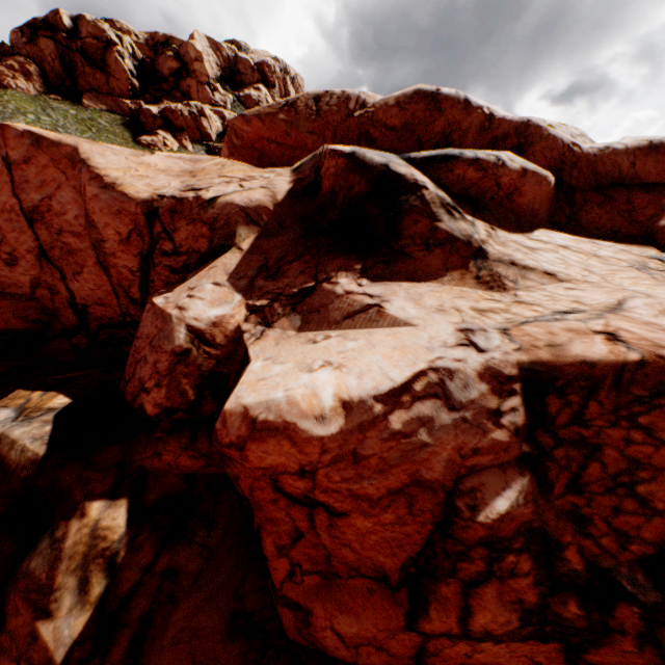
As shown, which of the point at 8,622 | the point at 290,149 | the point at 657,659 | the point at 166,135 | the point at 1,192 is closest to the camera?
the point at 657,659

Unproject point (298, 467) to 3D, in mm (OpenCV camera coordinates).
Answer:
(-700, 2789, 6891)

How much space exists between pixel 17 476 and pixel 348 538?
9153mm

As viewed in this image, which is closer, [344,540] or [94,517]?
[344,540]

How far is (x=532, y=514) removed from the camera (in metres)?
6.47

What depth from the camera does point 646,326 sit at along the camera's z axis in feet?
25.5

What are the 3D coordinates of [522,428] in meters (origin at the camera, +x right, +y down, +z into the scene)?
(4.01, 2.03, 7.04)

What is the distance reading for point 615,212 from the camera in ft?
52.9

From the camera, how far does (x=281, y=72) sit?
249 ft

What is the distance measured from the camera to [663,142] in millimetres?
17062

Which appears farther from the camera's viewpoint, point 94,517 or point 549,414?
point 94,517

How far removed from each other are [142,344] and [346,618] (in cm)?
980

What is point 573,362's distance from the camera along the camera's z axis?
7.36 metres

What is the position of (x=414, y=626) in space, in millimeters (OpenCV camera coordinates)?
(1689, 6080, 6887)

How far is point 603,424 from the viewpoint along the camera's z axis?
666 cm

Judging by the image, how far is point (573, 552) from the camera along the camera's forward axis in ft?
20.5

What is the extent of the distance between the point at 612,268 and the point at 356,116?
15.5 meters

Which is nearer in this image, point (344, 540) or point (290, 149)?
point (344, 540)

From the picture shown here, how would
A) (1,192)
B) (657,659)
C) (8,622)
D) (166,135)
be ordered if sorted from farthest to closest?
(166,135)
(1,192)
(8,622)
(657,659)

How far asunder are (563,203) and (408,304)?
1243 cm

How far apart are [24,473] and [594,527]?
1369 cm

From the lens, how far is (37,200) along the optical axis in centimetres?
1614

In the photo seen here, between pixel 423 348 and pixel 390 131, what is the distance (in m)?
15.3
